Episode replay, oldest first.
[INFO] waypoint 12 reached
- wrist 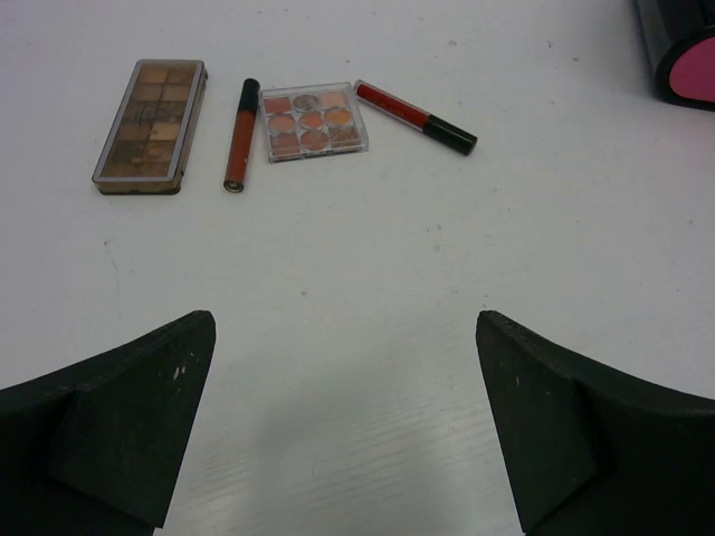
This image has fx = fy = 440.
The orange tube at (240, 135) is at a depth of 29.8 cm.
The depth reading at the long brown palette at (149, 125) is 30.3 cm.
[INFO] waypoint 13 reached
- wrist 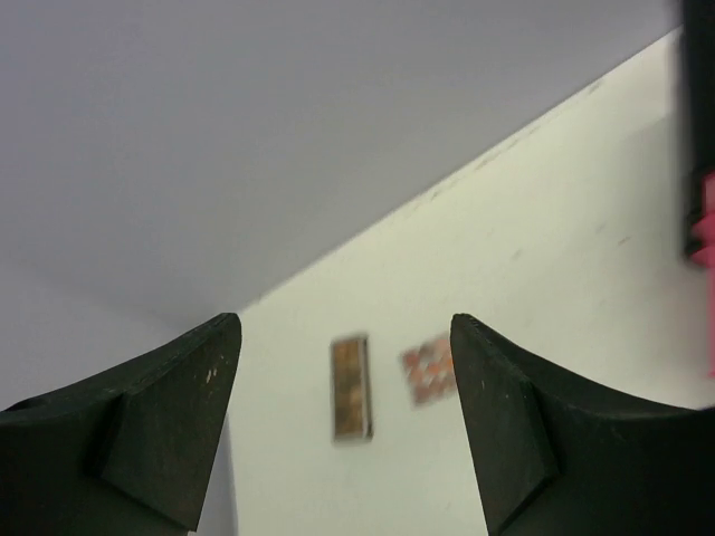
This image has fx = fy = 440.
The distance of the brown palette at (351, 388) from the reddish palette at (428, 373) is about 10.1 cm.
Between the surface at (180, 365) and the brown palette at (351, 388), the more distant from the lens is the brown palette at (351, 388).
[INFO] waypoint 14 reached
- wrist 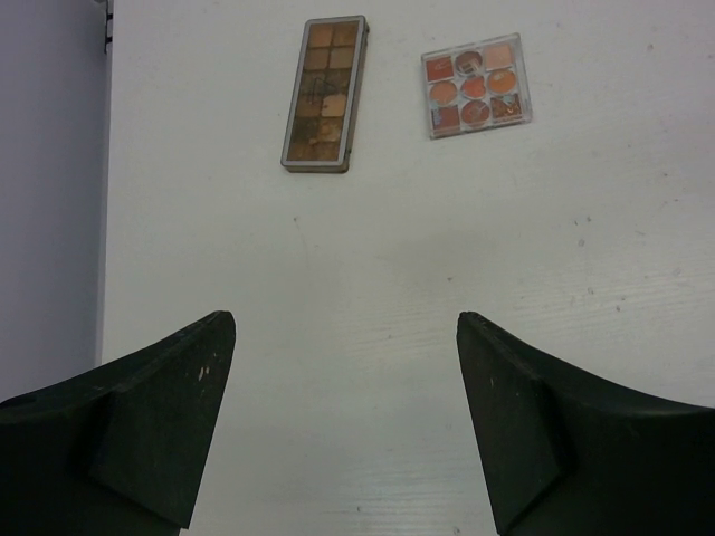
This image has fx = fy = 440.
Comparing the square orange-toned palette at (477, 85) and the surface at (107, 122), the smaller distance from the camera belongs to the square orange-toned palette at (477, 85).
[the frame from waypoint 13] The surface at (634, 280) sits 42.3 cm from the camera.
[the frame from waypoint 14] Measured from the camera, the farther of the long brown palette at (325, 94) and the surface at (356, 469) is the long brown palette at (325, 94).
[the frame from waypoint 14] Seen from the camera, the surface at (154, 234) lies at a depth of 36.3 cm.
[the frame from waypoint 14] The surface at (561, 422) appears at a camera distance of 7.2 cm.
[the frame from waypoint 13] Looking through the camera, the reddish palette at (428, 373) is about 49.6 cm away.
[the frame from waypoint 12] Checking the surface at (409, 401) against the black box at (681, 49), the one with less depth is the surface at (409, 401).
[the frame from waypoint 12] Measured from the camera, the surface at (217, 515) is 18.8 cm away.
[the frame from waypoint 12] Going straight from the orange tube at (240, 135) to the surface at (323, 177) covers 6.5 cm.
